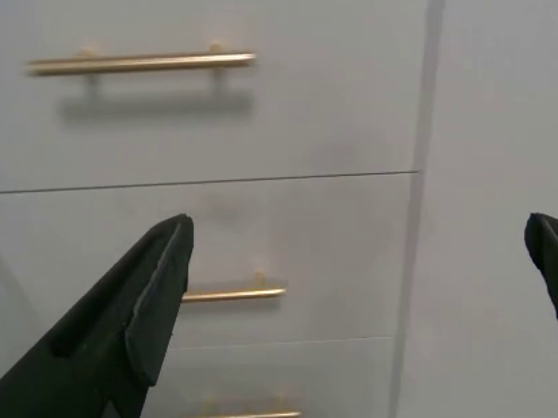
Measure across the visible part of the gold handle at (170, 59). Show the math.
True size ≈ 14.6 cm
Endpoints: (27, 66), (254, 55)
Apparent size = √((254 - 27)² + (66 - 55)²) = 227 px
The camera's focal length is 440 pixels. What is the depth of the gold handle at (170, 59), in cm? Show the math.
Depth = focal length · true size / apparent size = 440 · 14.6 / 227 = 28.3 cm
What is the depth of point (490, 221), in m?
0.40
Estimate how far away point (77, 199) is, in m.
0.37
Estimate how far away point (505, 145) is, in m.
0.35
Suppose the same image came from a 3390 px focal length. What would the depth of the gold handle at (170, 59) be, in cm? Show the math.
Depth = focal length · true size / apparent size = 3390 · 14.6 / 227 = 218.0 cm
